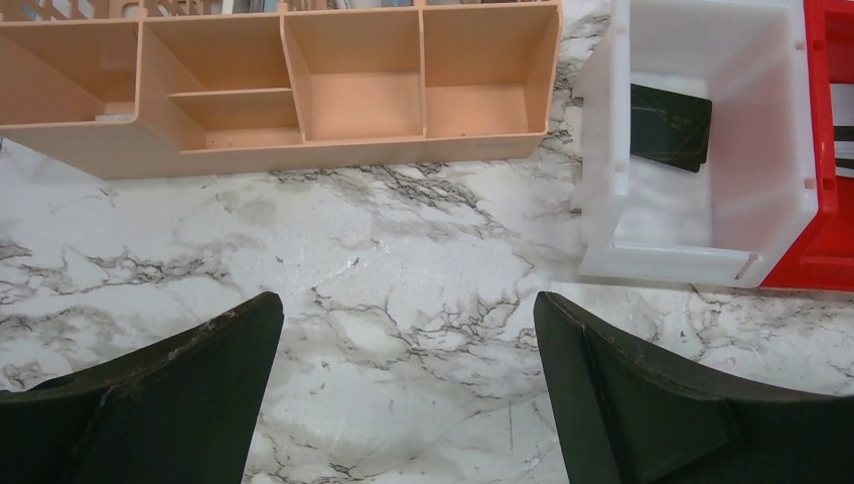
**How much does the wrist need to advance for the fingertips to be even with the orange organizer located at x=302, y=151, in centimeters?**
15.7 centimeters

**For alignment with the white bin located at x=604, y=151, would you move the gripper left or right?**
Right

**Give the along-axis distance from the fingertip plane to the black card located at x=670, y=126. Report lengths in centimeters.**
20.1 centimeters

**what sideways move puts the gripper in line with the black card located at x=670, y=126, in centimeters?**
Right 19.2 centimeters

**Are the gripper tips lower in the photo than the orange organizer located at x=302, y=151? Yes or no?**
Yes

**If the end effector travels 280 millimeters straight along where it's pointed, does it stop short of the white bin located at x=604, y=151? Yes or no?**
No

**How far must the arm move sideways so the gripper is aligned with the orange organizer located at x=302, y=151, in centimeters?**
Left 7.8 centimeters

